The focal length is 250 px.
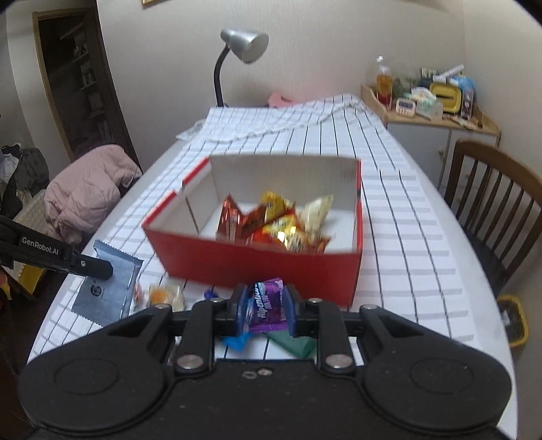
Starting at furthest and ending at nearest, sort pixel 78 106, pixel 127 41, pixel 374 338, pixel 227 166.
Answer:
pixel 78 106, pixel 127 41, pixel 227 166, pixel 374 338

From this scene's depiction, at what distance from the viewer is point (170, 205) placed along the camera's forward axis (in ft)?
1.218

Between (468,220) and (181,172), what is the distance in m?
1.064

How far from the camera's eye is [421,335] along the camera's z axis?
6.5 cm

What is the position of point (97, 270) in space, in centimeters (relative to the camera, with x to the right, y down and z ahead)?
(-15.5, 3.7, 19.2)

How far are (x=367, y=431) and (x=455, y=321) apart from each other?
0.333 metres

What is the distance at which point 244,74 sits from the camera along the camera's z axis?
3.342 ft

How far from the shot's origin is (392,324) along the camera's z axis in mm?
78

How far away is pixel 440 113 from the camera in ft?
2.475

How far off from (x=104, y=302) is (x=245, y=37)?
0.897 meters

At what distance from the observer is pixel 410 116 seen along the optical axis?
0.790 m

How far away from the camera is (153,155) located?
4.373ft

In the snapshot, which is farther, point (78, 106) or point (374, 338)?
point (78, 106)

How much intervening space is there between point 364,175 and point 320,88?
726 millimetres

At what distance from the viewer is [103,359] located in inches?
1.95

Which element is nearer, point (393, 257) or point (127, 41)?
point (393, 257)

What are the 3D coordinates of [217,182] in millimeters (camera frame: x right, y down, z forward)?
(-97, -97, 496)

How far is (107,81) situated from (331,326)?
3.120 m

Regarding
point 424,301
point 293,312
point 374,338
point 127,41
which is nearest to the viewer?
point 374,338

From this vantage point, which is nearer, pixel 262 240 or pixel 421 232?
pixel 262 240

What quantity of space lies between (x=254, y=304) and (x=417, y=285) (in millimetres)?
287

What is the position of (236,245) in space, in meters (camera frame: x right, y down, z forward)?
(-0.032, 0.016, 0.270)

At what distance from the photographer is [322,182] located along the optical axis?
1.415ft
